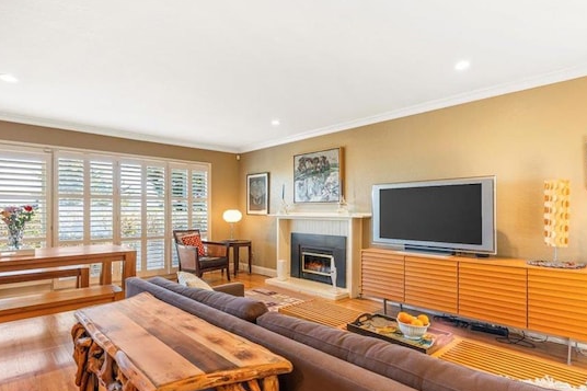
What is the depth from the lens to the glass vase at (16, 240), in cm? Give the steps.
Edges: (15, 228), (15, 250)
Real size parallel to the image plane: about 19.7 cm
Apparent size = 250 - 228 = 22 px
Focal length: about 320 px
Distance = focal length * real size / apparent size = 320 * 19.7 / 22 = 286.5 cm
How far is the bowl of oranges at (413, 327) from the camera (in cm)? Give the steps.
Edges: (396, 322), (430, 322)
Real size parallel to the image plane: about 22.4 cm
Apparent size = 430 - 396 = 34 px
Distance = focal length * real size / apparent size = 320 * 22.4 / 34 = 210.8 cm
